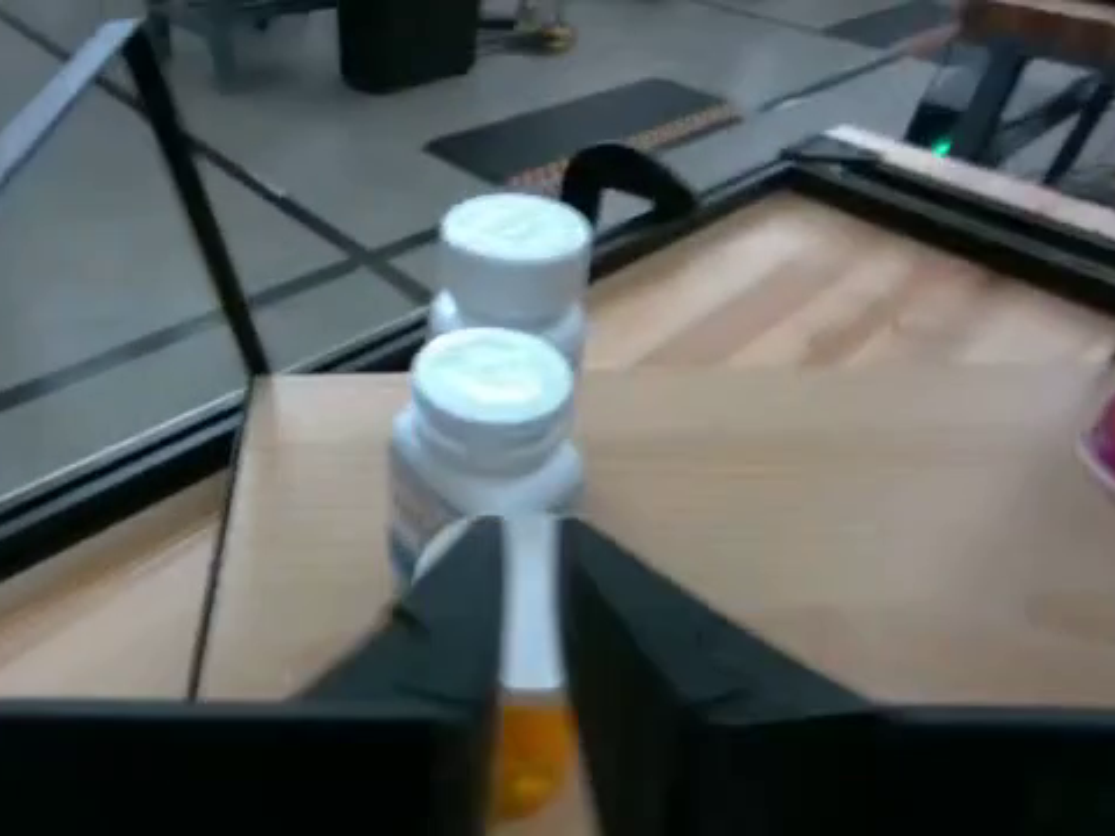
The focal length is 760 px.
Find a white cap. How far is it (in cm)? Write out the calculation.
Location: (491, 375)
Endpoints: (412, 390), (572, 390)
Apparent span = 572 − 412 = 160 px
Physical span ≈ 3.9 cm
Distance from the camera = focal length × physical span / apparent span = 760 × 3.9 / 160 = 18.5 cm
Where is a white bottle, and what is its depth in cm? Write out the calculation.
Location: (516, 235)
Endpoints: (438, 267), (585, 284)
Apparent span = √((585 − 438)² + (284 − 267)²) = 148 px
Physical span ≈ 4.4 cm
Distance from the camera = focal length × physical span / apparent span = 760 × 4.4 / 148 = 22.6 cm
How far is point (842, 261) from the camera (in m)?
0.504
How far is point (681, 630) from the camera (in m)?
0.070
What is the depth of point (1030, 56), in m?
1.234
